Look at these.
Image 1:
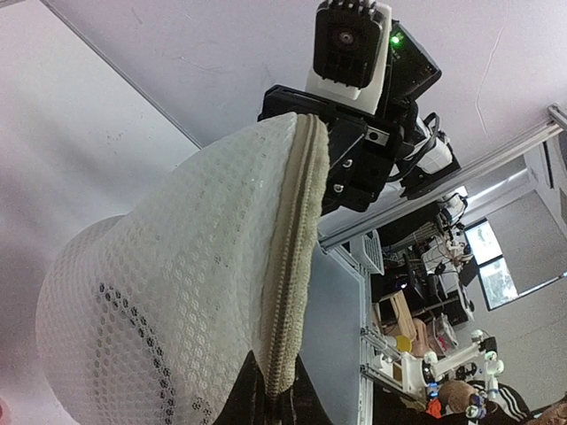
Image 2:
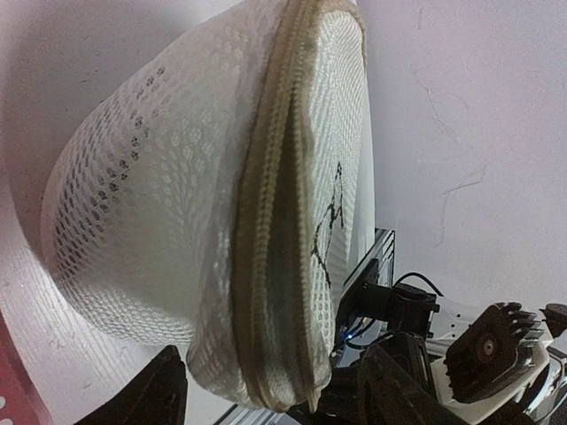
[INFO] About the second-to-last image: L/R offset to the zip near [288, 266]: 0.004 m to the right.
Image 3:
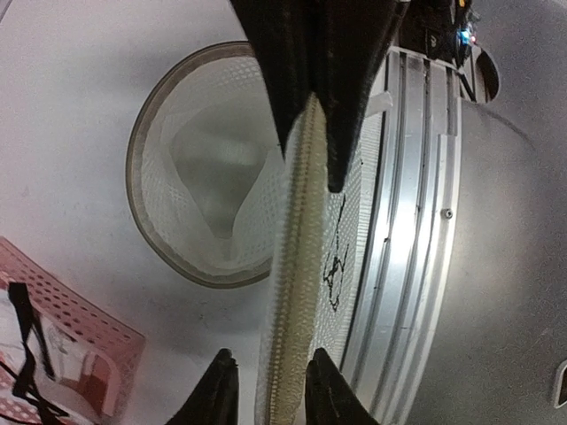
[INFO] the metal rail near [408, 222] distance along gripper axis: 0.183 m.
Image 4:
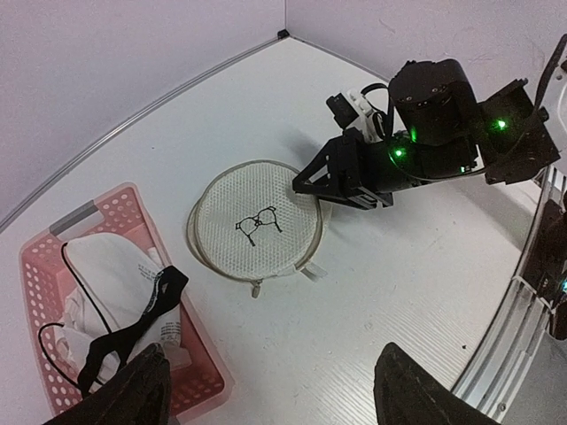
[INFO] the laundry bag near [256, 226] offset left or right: 0.022 m to the left.
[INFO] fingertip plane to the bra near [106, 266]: 0.196 m.
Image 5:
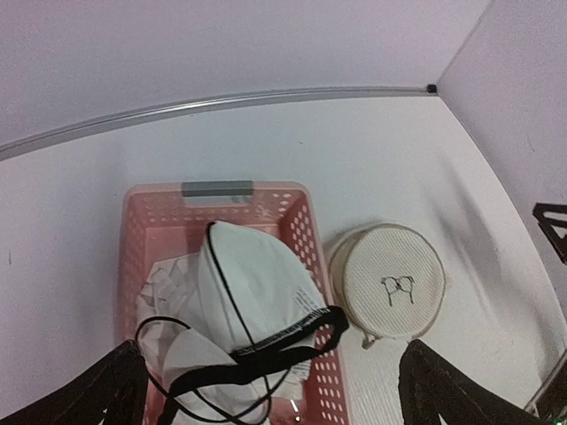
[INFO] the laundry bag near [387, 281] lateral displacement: 0.143 m to the right.
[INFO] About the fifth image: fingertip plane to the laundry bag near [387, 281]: 0.224 m.
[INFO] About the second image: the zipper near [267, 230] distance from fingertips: 0.057 m.
